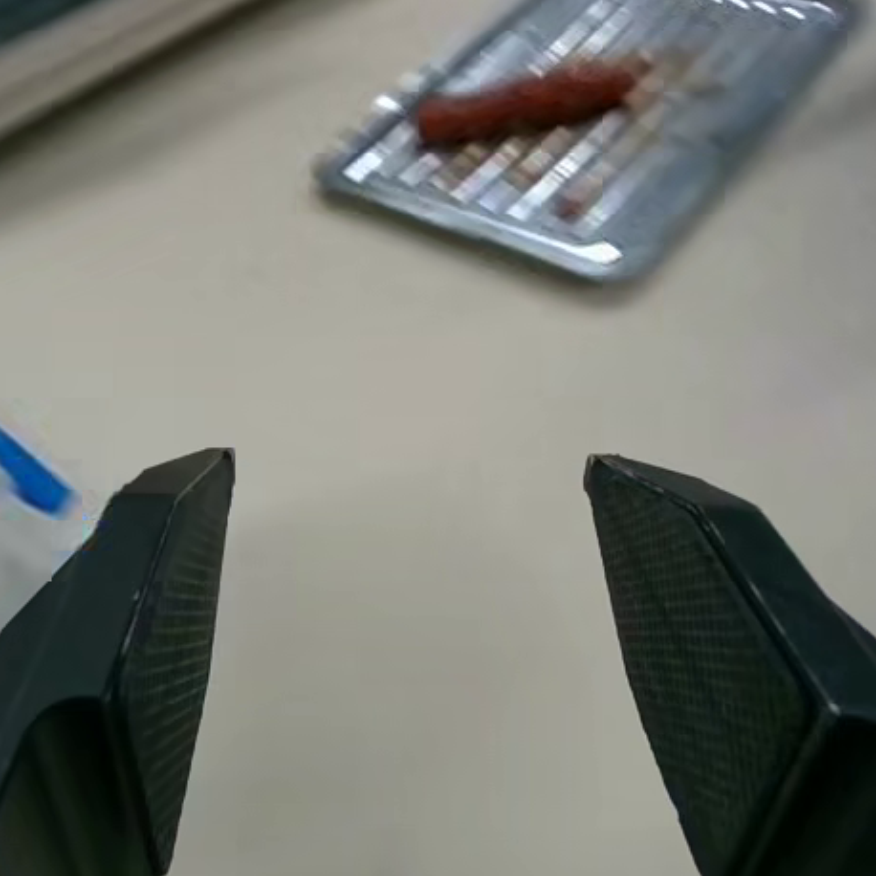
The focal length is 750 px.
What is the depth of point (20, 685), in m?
0.058
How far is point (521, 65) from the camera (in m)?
0.331
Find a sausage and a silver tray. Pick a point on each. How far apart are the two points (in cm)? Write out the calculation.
Sausage: pixel (576, 92), depth ≈ 29.0 cm
Silver tray: pixel (737, 41), depth ≈ 31.1 cm
Offset across the image ≈ 8.3 cm
Depth offset = 31.1 - 29.0 = 2.1 cm
Total distance = √(offset across the image² + depth offset²) = √(8.3² + 2.1²) = 8.6 cm
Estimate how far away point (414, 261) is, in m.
0.285
